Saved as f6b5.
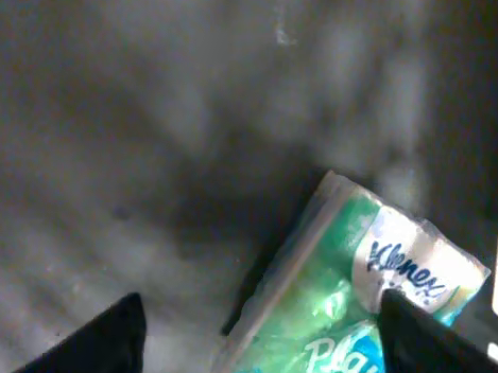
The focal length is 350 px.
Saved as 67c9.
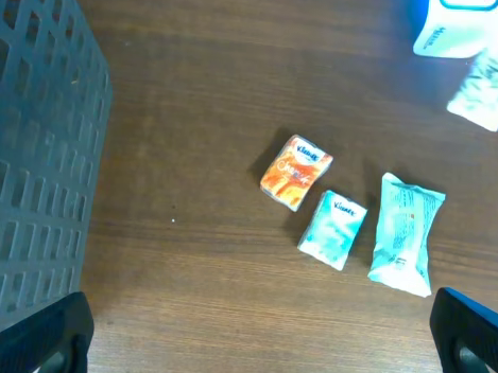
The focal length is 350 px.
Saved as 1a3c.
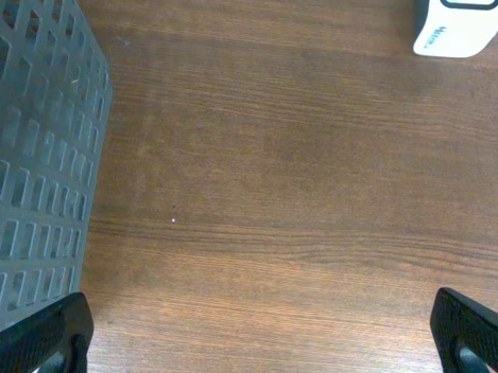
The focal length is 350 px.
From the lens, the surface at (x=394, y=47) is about 45 cm away.
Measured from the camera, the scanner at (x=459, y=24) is 40 cm away.
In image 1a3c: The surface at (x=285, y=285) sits 39 cm from the camera.
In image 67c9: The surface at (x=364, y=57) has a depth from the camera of 45 cm.
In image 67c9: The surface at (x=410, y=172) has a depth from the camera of 42 cm.
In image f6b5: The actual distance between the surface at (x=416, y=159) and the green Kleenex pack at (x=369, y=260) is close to 4 cm.
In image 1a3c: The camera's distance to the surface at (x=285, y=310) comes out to 39 cm.
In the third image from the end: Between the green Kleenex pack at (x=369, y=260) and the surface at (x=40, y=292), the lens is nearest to the green Kleenex pack at (x=369, y=260).
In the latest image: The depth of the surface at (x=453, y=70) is 45 cm.
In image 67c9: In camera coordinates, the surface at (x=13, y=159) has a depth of 24 cm.
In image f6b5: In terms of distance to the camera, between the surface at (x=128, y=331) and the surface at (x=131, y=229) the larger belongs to the surface at (x=131, y=229).
